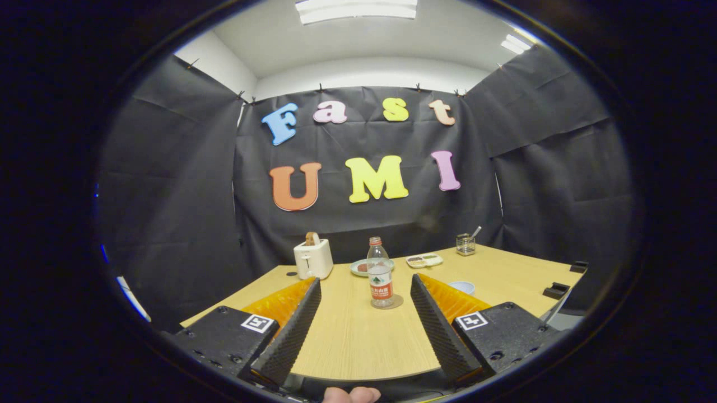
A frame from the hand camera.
How far away from the viewer does the table at pixel column 353, row 342 sit?
Answer:
28.7 centimeters.
closer one? the coaster at pixel column 396, row 303 / the point at column 461, row 126
Answer:
The coaster at pixel column 396, row 303.
How far away from the viewer does the point at column 504, row 204 sit?
Answer:
101.8 centimeters.
The point at column 369, row 172 — depth?
Answer:
105.8 centimeters.
How much distance separates the camera from the point at column 404, row 251?
Answer:
100.5 centimeters.
How far is the point at column 439, row 132 from where the picture was taken?
Answer:
113.4 centimeters.
How far away from the viewer does the point at column 301, row 205 sit?
Answer:
99.0 centimeters.
Depth estimate for the point at column 403, row 129, please.
Answer:
113.3 centimeters.
